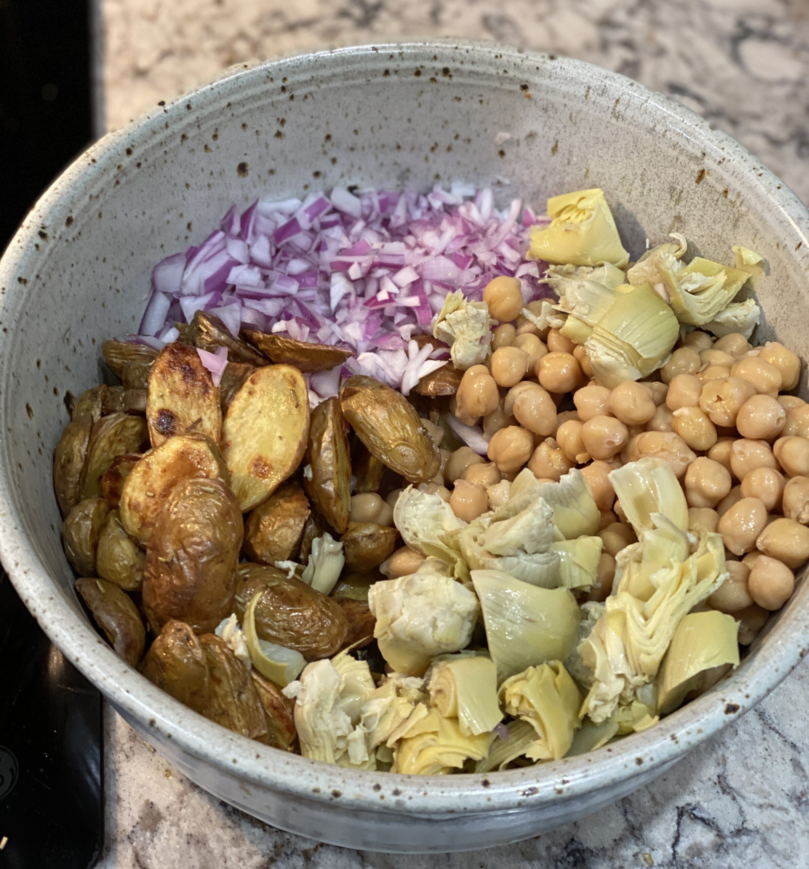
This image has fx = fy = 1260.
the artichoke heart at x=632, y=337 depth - 16in
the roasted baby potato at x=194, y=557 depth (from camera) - 14in
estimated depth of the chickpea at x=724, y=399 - 15in
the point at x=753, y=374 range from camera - 15in
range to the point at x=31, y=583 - 13in
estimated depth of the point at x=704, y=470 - 15in
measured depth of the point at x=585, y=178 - 18in
